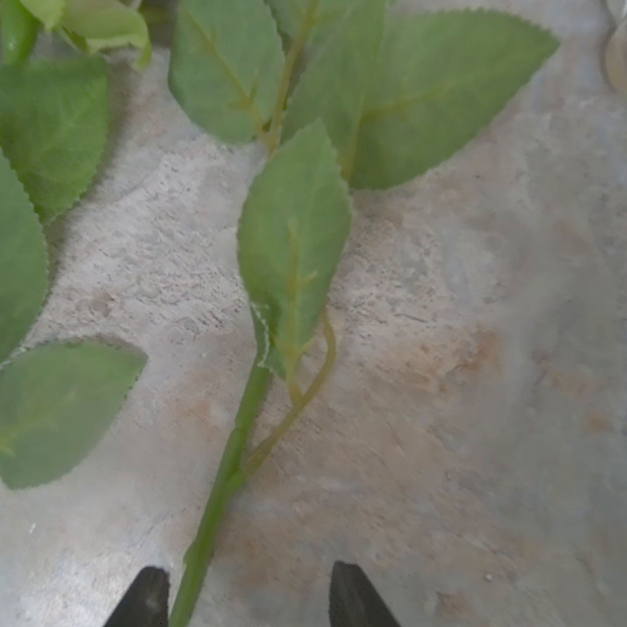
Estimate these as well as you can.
The three-part move needed to put the fingertips on the white fabric rose near 236,438 is 5 mm to the left, 9 mm up and 32 mm forward.
